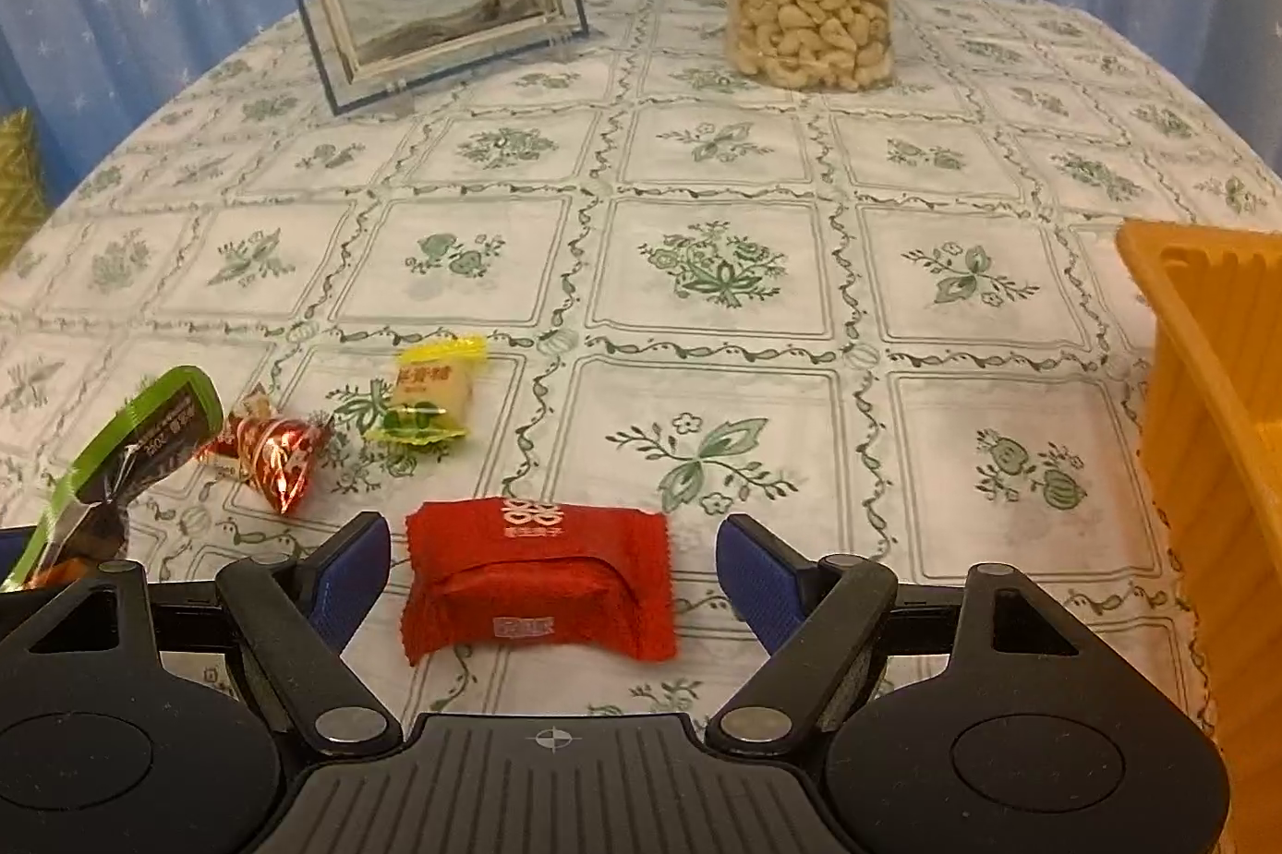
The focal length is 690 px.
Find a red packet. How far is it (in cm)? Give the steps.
Pixel: (505, 569)
Opposite edges: (414, 581), (670, 578)
Span in the image = √((670 - 414)² + (581 - 578)²) = 256 px
Real span ≈ 5.8 cm
Depth = focal length × real span / span in the image = 690 × 5.8 / 256 = 15.6 cm
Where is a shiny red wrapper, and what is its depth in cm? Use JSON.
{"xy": [264, 448], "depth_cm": 19.2}
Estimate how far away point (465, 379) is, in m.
0.210
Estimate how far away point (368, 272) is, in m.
0.268
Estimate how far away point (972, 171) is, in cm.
26.3
